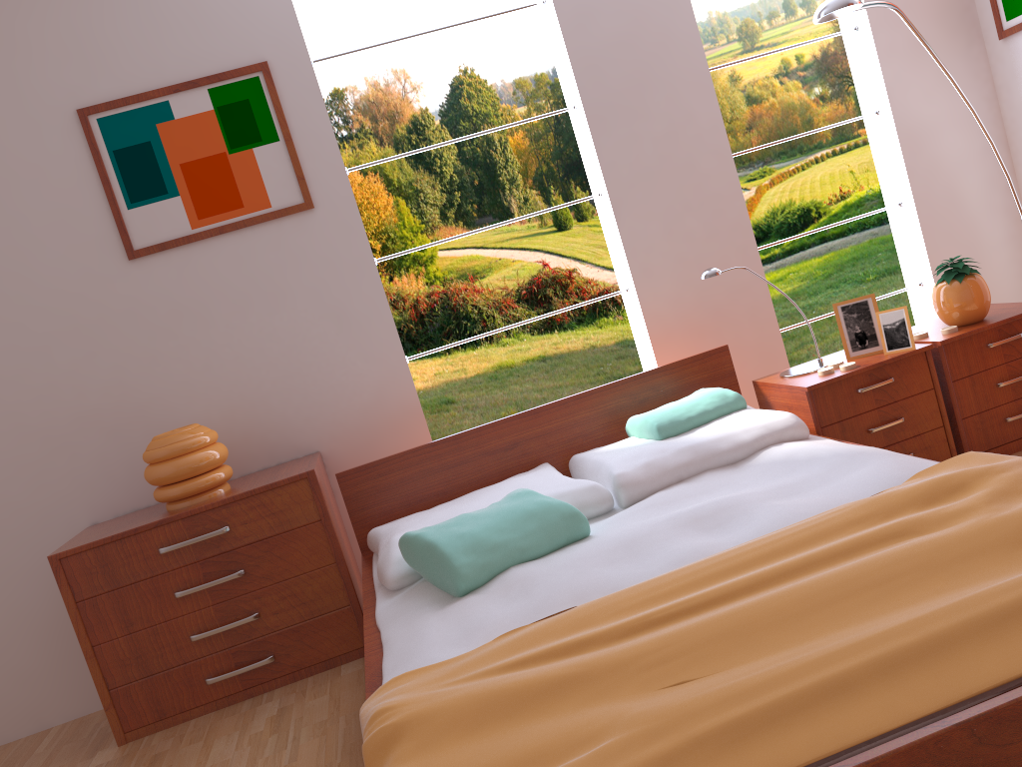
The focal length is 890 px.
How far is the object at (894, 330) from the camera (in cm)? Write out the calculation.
Edges: (892, 308), (900, 352)
True size ≈ 13.8 cm
Size in pixels = sqrt((900 - 892)^2 + (352 - 308)^2) = 45 px
Depth = focal length * true size / size in pixels = 890 * 13.8 / 45 = 272.9 cm
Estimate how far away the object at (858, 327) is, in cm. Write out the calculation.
Edges: (855, 298), (869, 355)
True size ≈ 19.1 cm
Size in pixels = sqrt((869 - 855)^2 + (355 - 298)^2) = 59 px
Depth = focal length * true size / size in pixels = 890 * 19.1 / 59 = 288.1 cm
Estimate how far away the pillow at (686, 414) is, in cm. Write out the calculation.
Edges: (628, 436), (738, 392)
True size ≈ 38.1 cm
Size in pixels = sqrt((738 - 628)^2 + (436 - 392)^2) = 118 px
Depth = focal length * true size / size in pixels = 890 * 38.1 / 118 = 287.4 cm
